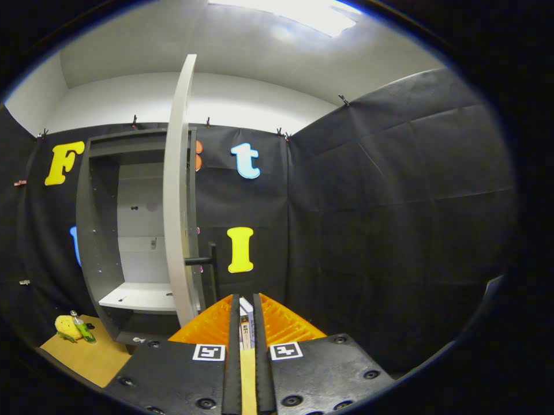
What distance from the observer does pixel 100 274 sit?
1.186ft

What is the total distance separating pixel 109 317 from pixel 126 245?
35.6cm

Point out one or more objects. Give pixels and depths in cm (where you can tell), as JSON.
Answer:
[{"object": "brown floor board", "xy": [90, 357]}, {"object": "white shelf", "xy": [137, 297], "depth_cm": 41.9}, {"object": "grey shoe cabinet", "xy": [103, 230], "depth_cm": 43.4}]

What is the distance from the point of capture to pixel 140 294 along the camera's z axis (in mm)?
447

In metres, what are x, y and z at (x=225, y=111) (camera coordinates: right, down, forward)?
(-0.338, -0.802, 1.165)

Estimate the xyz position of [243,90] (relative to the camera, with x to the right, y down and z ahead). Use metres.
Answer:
(-0.231, -1.165, 1.323)

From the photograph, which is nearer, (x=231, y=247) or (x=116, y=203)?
(x=116, y=203)

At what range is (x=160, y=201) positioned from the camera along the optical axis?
65.5 cm

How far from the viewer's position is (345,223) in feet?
2.563

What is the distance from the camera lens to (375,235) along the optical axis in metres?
0.635

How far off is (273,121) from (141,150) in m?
1.100

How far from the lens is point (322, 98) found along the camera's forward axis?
6.155ft

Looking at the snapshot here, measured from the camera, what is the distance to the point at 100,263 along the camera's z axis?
1.230 ft

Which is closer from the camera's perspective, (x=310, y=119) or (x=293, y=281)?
(x=293, y=281)

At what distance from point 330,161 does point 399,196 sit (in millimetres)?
403

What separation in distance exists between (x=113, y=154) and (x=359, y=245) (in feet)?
3.105

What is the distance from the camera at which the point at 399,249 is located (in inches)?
21.10
